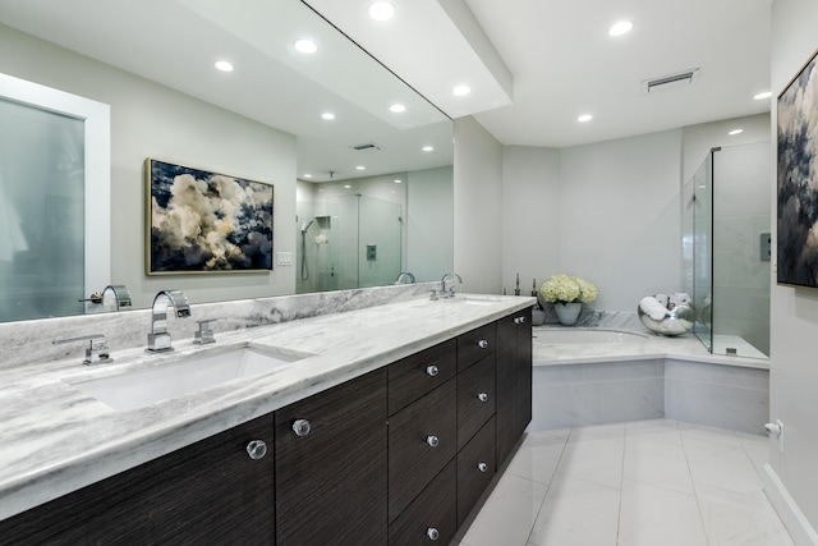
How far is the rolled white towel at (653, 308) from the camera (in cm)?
330.9
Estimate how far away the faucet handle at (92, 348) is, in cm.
94.1
